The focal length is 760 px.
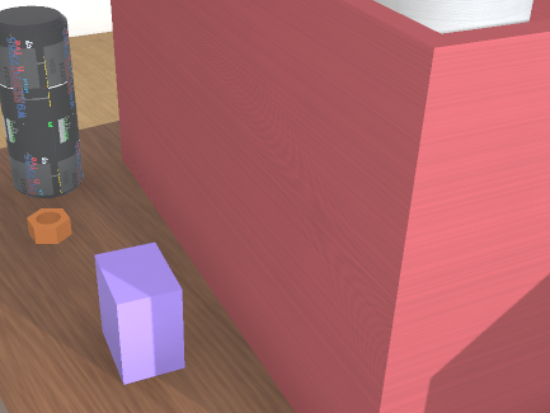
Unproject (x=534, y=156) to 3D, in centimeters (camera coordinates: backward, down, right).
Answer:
(-27.9, -1.8, 9.5)

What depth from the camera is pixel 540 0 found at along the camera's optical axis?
517 mm

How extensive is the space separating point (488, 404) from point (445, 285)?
90 millimetres

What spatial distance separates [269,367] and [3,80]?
0.280 metres

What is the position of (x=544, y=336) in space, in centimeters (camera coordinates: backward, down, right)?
(-34.2, 5.8, 12.1)

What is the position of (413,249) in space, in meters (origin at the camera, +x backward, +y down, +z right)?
(-0.274, 0.016, 0.050)

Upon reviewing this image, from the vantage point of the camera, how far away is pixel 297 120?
32.7 cm

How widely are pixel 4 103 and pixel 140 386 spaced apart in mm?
246

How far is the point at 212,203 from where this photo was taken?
1.475 feet

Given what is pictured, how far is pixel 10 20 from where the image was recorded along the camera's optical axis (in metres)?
0.514

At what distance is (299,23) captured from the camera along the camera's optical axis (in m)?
0.308

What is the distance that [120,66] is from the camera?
1.905 feet

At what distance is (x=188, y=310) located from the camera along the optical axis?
467mm

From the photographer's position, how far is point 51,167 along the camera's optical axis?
1.836 ft

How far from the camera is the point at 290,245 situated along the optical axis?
360 millimetres
